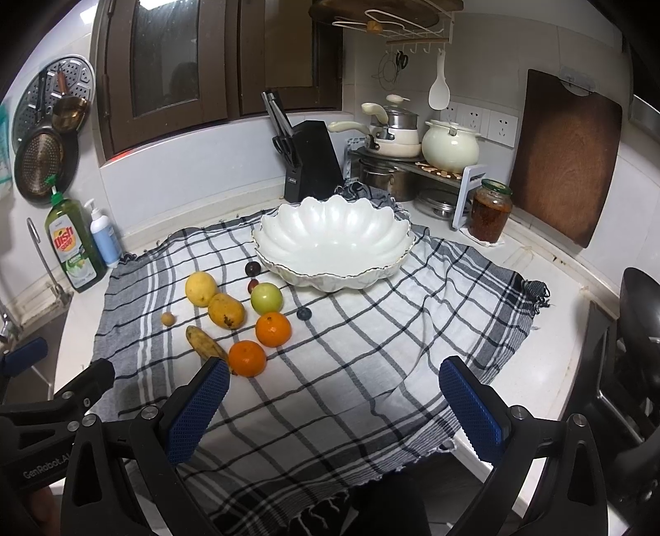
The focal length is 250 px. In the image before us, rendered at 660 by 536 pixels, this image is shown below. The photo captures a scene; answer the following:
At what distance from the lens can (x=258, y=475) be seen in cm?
19.9

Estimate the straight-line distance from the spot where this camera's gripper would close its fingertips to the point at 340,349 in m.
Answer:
0.201

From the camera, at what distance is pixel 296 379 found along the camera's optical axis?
0.288 metres

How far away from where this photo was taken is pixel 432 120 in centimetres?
53.0

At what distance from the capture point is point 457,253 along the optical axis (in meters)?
0.490

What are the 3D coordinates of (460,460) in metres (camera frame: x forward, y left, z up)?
(0.226, -0.155, -0.216)

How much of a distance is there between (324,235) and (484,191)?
393mm

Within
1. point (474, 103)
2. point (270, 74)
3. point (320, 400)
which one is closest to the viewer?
point (320, 400)

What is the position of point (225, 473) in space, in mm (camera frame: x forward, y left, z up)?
(195, 115, -201)

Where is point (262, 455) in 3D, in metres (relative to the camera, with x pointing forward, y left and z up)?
(0.217, 0.075, -0.182)

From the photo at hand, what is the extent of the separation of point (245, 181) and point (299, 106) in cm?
30.8

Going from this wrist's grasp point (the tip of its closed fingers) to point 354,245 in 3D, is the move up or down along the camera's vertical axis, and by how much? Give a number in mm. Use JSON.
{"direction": "up", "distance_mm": 114}

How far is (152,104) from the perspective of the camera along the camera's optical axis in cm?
39.9

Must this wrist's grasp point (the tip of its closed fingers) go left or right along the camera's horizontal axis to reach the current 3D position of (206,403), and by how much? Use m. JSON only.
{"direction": "left", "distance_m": 0.051}

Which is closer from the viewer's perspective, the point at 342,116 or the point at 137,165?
the point at 137,165

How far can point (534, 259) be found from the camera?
509mm

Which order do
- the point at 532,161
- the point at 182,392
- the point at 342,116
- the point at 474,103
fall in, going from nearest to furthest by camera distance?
the point at 182,392 < the point at 532,161 < the point at 474,103 < the point at 342,116

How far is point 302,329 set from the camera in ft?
1.146

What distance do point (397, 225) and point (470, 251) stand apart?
167 mm

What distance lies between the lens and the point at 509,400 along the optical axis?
9.86 inches

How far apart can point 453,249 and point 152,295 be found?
0.617m

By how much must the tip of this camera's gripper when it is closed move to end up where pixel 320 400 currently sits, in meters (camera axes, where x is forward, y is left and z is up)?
(0.140, 0.016, -0.097)

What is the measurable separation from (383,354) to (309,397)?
4.37 inches

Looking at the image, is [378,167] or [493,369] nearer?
[493,369]

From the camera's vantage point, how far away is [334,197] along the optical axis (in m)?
0.544

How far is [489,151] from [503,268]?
36.2cm

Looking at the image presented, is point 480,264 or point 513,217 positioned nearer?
point 480,264
